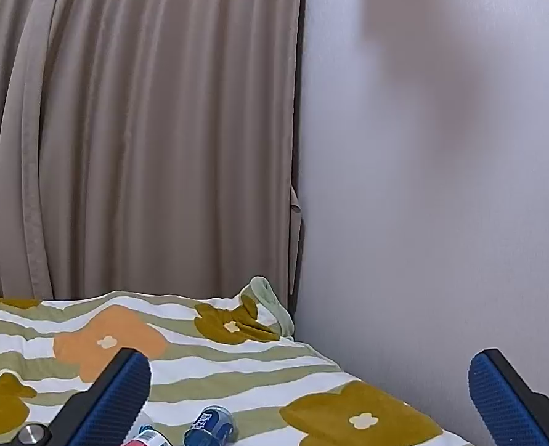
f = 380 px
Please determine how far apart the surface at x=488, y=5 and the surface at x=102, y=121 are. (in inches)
44.1in.
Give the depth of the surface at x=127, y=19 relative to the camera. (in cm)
109.5cm.
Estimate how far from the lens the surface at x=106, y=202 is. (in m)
1.147m.
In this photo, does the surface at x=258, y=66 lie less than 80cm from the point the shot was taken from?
No.
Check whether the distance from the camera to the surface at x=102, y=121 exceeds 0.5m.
Yes.
